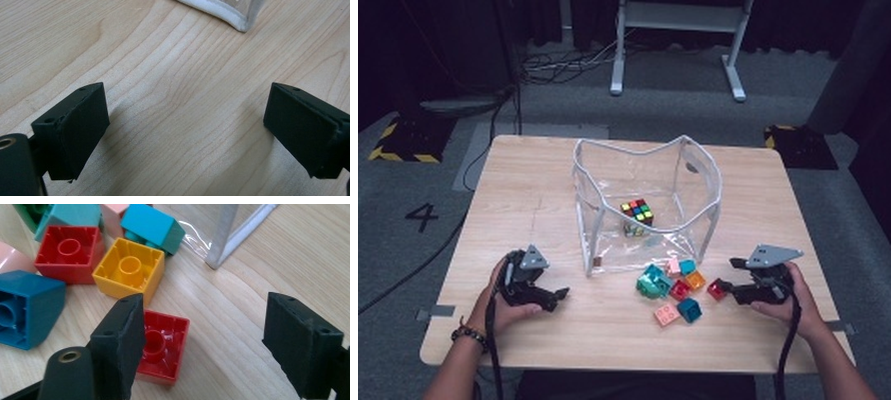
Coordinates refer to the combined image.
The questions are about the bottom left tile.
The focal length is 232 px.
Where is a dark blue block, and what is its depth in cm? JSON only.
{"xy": [13, 306], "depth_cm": 11.7}
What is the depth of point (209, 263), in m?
0.165
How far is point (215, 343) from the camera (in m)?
0.140
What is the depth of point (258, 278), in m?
0.166
